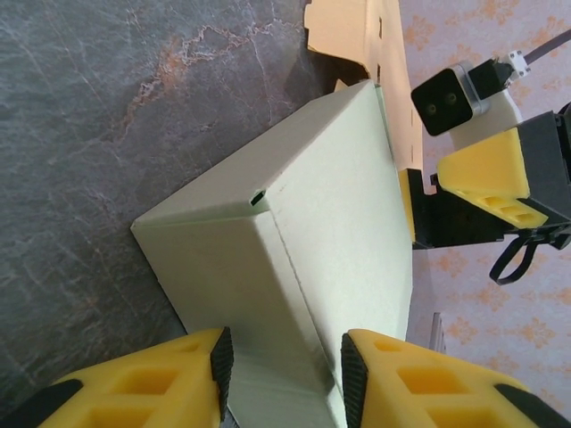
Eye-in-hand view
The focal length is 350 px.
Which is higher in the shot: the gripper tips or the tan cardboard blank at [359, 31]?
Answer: the tan cardboard blank at [359, 31]
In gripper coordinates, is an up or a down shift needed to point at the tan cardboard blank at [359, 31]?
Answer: up
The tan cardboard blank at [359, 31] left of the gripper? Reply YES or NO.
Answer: NO
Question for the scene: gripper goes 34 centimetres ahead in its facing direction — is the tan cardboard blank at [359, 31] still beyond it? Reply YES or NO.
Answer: NO
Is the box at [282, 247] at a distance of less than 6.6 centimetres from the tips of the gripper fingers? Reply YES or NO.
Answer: YES
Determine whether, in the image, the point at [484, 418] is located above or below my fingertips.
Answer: below
